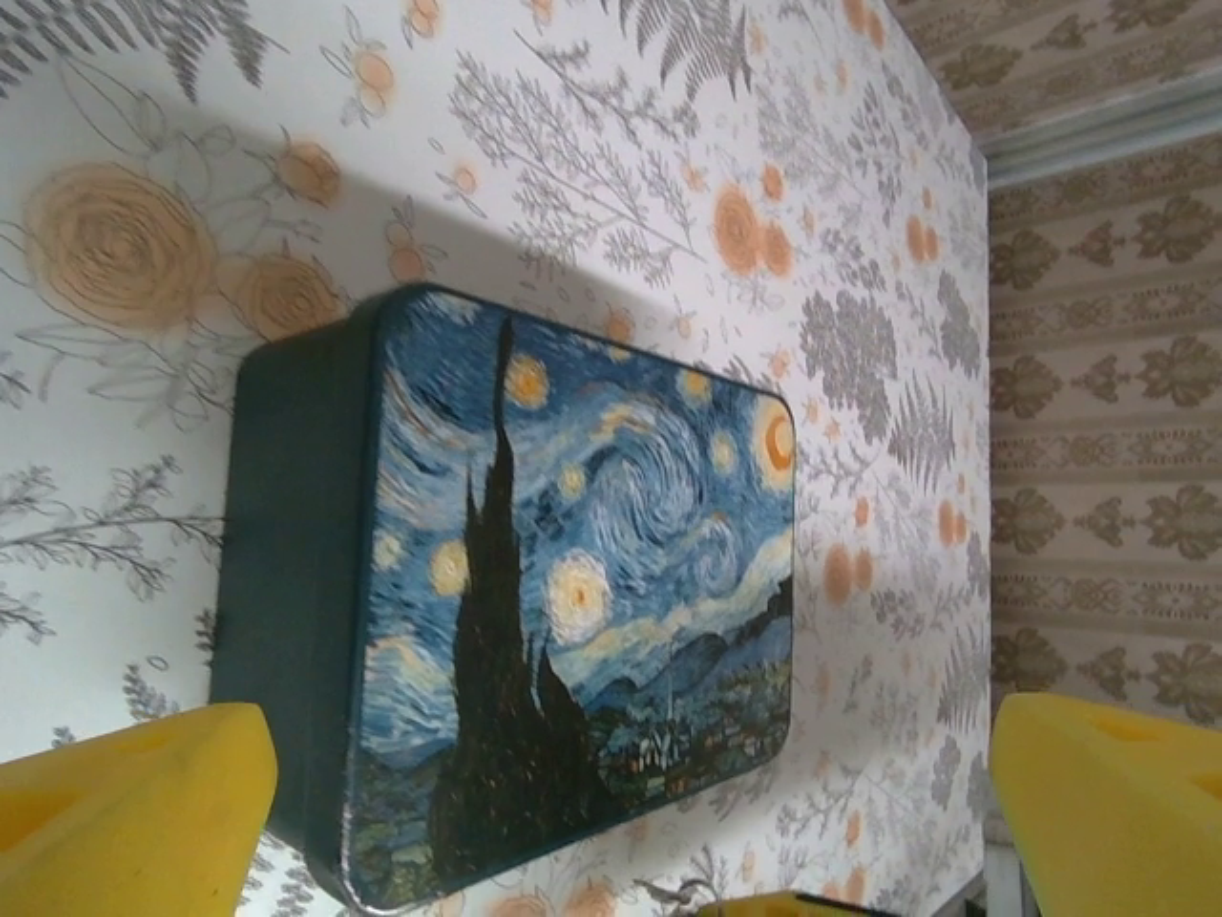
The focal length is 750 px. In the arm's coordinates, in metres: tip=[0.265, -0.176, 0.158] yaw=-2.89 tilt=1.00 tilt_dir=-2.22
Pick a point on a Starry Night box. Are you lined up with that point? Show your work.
Starry Night box: at (506, 600)
Where the gripper would land if lowered straight down: (324, 668)
Error right in the picture: about 0.039 m
Error up in the picture: about 0.010 m
Picture right, in the arm's axes = (cos(yaw), sin(yaw)) = (cos(-2.89), sin(-2.89)) = (-0.969, -0.249)
Picture up, in the arm's axes = (-sin(yaw), cos(yaw)) = (0.249, -0.969)
Move = error right * picture right + error up * picture up = 0.039 * (-0.969, -0.249) + 0.010 * (0.249, -0.969) = (-0.035, -0.019) m
Target = tip + move = (0.265, -0.176) + (-0.035, -0.019) = (0.230, -0.195) m
Distance to move = sqrt((-0.035)^2 + (-0.019)^2) = 0.040 m
Lined up (within 0.02 m)? 0.040 >= 0.02, so no
